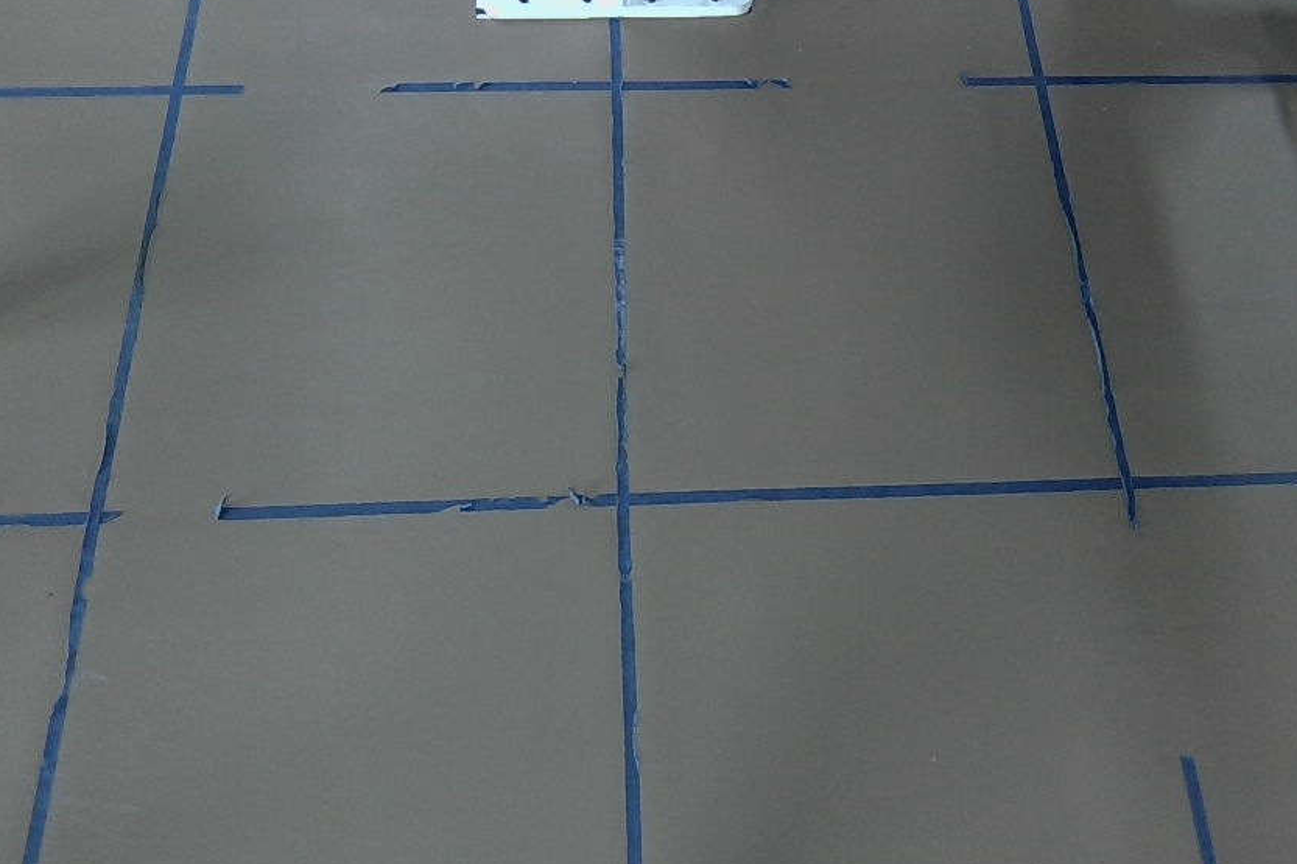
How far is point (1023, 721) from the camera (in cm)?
78.0
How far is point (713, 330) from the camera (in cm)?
90.0
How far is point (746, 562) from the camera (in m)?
0.818
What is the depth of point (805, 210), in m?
0.953
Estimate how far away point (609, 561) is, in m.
0.815
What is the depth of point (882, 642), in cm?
80.4
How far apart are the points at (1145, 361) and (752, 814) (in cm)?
49.2
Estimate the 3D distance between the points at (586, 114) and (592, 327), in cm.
21.8
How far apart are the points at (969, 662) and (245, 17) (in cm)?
86.2
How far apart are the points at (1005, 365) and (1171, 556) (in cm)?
19.7
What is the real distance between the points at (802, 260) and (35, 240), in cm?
65.1
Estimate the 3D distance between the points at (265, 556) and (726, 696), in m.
0.359
